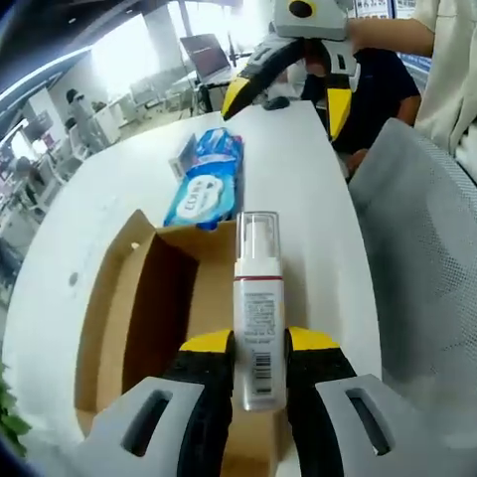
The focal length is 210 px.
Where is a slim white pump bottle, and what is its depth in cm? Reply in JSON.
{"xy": [258, 318], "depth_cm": 10.2}
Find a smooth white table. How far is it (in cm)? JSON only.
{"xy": [292, 169], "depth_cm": 41.3}
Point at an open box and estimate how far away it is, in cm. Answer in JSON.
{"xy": [143, 309], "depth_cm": 20.4}
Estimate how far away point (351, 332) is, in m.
0.22
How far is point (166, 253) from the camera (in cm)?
26.1
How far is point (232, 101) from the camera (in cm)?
16.7
